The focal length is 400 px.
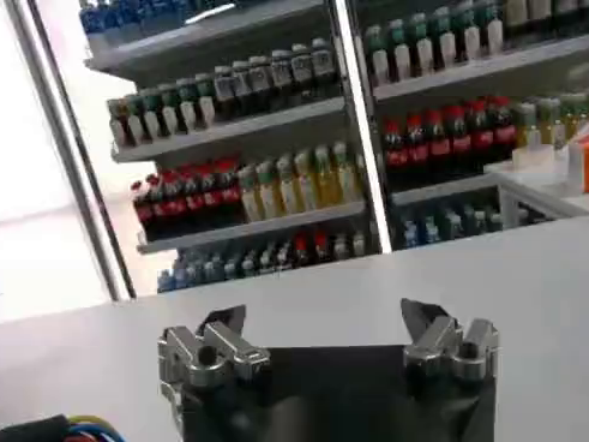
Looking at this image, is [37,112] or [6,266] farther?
[6,266]

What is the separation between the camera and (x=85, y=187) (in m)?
2.240

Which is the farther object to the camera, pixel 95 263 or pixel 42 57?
pixel 95 263

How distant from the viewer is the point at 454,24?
125.0 cm

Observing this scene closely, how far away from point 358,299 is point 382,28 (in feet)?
3.581

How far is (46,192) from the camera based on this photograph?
90.62 inches

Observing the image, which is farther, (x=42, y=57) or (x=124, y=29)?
(x=42, y=57)

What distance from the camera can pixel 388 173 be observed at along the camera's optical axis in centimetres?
135.0

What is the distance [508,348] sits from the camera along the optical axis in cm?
34.5

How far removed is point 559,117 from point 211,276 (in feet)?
4.321

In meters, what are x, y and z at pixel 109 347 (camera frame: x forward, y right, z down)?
(0.557, -0.255, 0.175)

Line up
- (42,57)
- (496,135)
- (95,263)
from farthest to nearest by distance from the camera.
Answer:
(95,263), (42,57), (496,135)

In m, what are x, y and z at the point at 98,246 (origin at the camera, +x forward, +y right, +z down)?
(2.288, -1.099, 0.146)

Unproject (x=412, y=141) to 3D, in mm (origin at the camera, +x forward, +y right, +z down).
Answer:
(1321, 396, -267)

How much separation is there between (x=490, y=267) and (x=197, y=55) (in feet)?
4.826

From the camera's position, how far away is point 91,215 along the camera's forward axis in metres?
2.265

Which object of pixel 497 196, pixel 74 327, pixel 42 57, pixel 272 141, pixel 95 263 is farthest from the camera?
pixel 95 263

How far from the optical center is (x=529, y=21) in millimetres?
1201

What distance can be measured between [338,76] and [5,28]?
5.915 feet

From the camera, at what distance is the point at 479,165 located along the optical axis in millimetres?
1309

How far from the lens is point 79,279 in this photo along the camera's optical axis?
7.929 feet

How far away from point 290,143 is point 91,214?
1.286 meters

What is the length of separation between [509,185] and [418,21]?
0.648 meters
